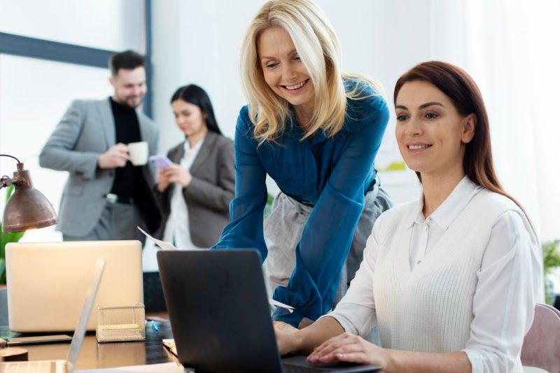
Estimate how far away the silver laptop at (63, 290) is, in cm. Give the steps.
Edges: (6, 288), (143, 284)
Physical span across the line of sight ≈ 35.1 cm
Span in the image = √((143 - 6)² + (288 - 284)²) = 137 px
Focal length ≈ 730 px
Depth = focal length · physical span / span in the image = 730 · 35.1 / 137 = 187.0 cm
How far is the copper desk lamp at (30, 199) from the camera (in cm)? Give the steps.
Edges: (23, 169), (23, 231)
Physical span across the line of sight ≈ 14.1 cm
Span in the image = 231 - 169 = 62 px
Depth = focal length · physical span / span in the image = 730 · 14.1 / 62 = 166.0 cm
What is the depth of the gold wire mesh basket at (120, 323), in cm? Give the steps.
Edges: (96, 323), (145, 323)
Physical span across the line of sight ≈ 12.0 cm
Span in the image = 145 - 96 = 49 px
Depth = focal length · physical span / span in the image = 730 · 12.0 / 49 = 178.8 cm
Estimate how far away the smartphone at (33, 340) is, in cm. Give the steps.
Edges: (4, 342), (72, 338)
Physical span across the line of sight ≈ 16.7 cm
Span in the image = √((72 - 4)² + (342 - 338)²) = 68 px
Depth = focal length · physical span / span in the image = 730 · 16.7 / 68 = 179.3 cm
